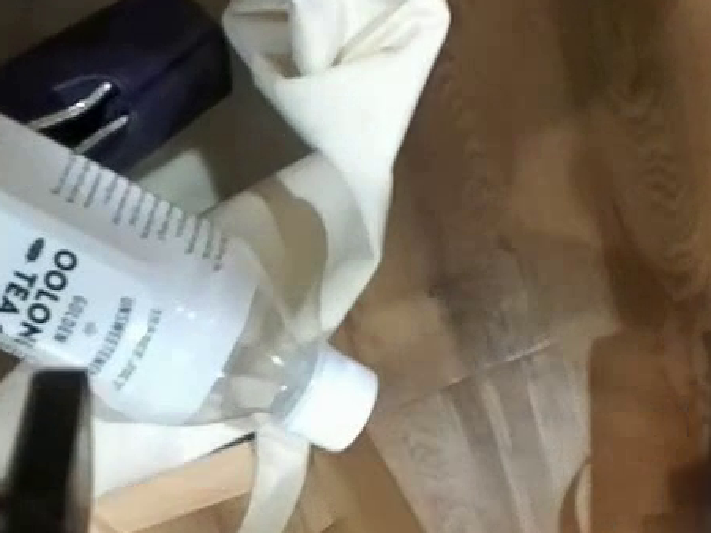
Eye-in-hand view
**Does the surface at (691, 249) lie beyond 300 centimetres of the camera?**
no

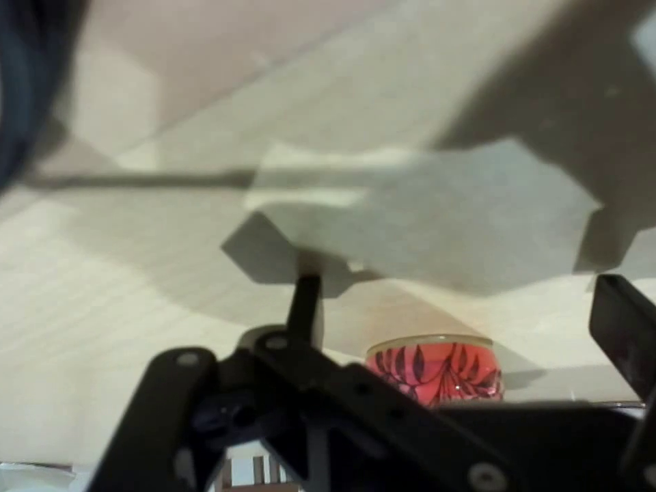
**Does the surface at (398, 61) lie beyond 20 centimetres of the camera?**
no

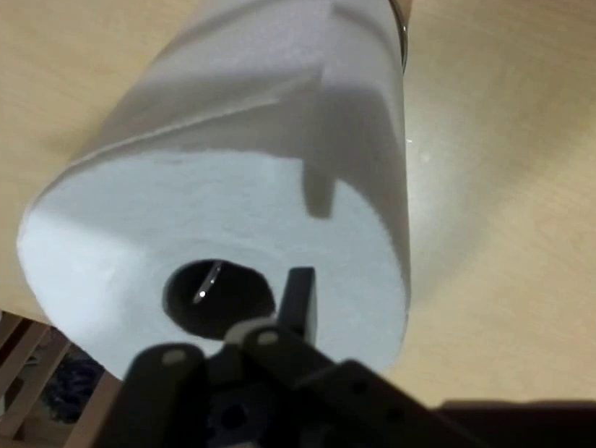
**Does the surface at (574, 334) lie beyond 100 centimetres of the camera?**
no

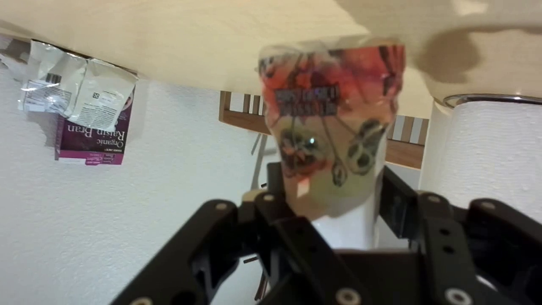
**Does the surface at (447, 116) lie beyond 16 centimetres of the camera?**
yes

